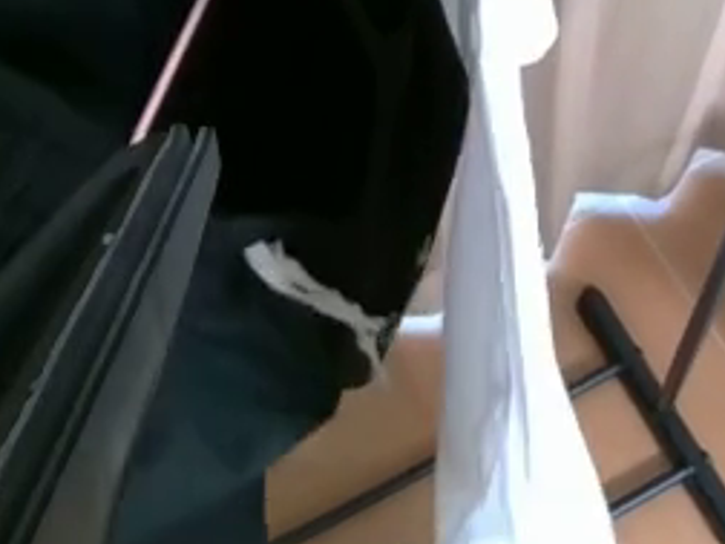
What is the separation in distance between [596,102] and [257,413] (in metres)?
0.865

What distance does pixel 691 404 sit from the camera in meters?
1.255

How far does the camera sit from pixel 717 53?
106.4 centimetres

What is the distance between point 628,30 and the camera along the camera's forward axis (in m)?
1.009

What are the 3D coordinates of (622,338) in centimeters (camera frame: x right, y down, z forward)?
(37.0, 9.4, 128.3)

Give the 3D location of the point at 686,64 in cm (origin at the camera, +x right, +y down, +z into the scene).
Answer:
(39.8, -25.2, 108.1)

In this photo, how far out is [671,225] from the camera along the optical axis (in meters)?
1.376

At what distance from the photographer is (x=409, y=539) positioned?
3.991 ft

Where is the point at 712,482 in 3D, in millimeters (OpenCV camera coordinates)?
(456, 273, 1178)

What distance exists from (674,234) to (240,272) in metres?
1.128

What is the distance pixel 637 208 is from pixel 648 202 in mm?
22

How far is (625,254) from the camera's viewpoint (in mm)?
1363

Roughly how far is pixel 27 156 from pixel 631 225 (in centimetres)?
122.9

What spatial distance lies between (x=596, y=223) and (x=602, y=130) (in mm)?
238

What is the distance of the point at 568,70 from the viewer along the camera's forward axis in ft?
3.297

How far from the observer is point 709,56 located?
3.457 ft

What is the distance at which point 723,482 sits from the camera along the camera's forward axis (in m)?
1.182
